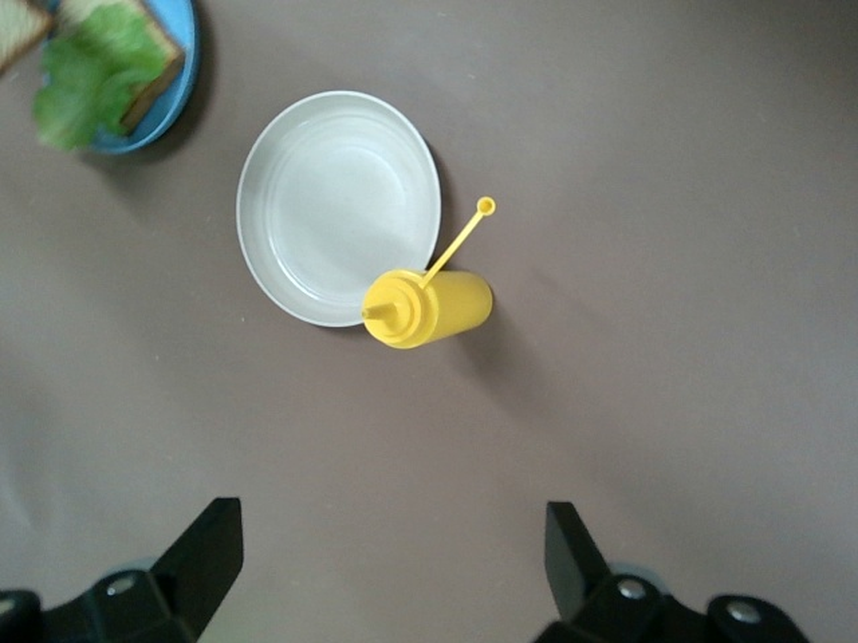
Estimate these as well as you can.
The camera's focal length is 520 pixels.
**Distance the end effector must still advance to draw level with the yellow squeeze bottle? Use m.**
0.132m

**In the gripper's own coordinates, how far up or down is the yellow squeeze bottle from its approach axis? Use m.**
0.053m up

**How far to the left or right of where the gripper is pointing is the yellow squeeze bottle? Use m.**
0.003m right

